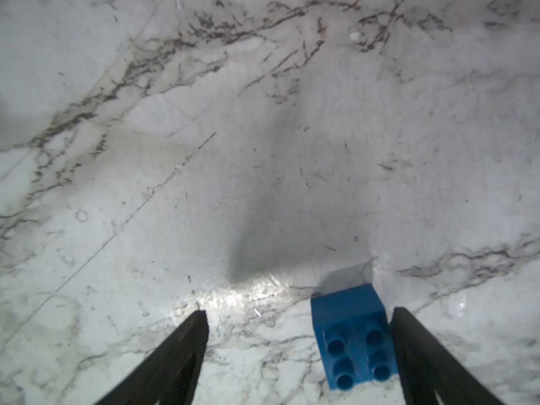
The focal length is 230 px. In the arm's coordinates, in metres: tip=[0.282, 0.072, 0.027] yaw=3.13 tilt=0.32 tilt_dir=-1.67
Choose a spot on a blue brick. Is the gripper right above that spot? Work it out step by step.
Blue brick: at (350, 319)
Going straight down, the gripper lands at: (298, 297)
Gap right in the image: about 0.021 m
Gap up in the image: about 0.003 m
Image right, in the arm's axes = (cos(yaw), sin(yaw)) = (cos(3.13), sin(3.13)) = (-1.000, 0.012)
Image up, in the arm's axes = (-sin(yaw), cos(yaw)) = (-0.012, -1.000)
Move = gap right * image right + gap up * image up = 0.021 * (-1.000, 0.012) + 0.003 * (-0.012, -1.000) = (-0.021, -0.003) m
New position = tip + move = (0.282, 0.072) + (-0.021, -0.003) = (0.261, 0.069) m
Length of the move = sqrt((-0.021)^2 + (-0.003)^2) = 0.021 m
Lined up (within 0.02 m)? 0.021 >= 0.02, so no
